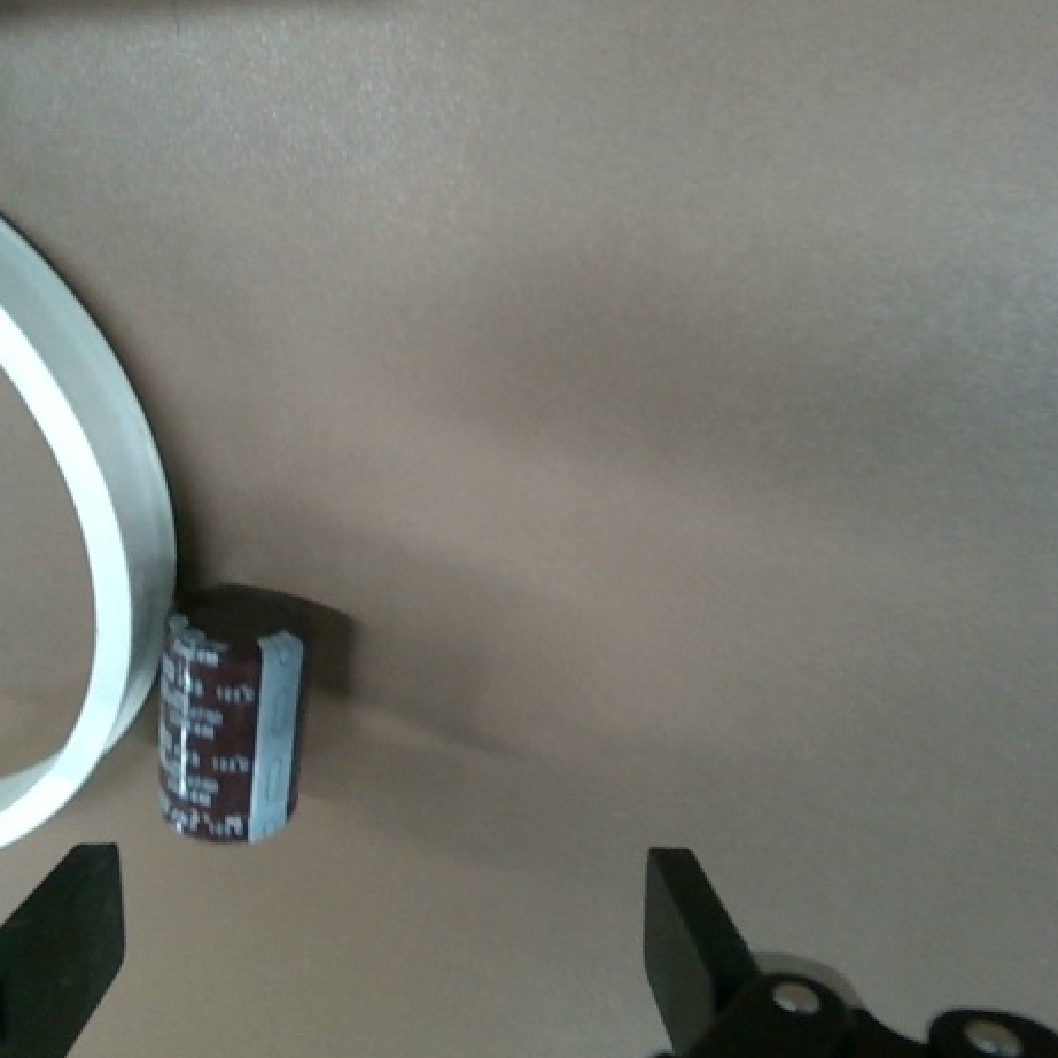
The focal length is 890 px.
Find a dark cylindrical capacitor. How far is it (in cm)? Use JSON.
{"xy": [235, 664], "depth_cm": 16.9}
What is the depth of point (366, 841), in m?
0.215
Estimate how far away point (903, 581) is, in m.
0.173
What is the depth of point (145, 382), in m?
0.178
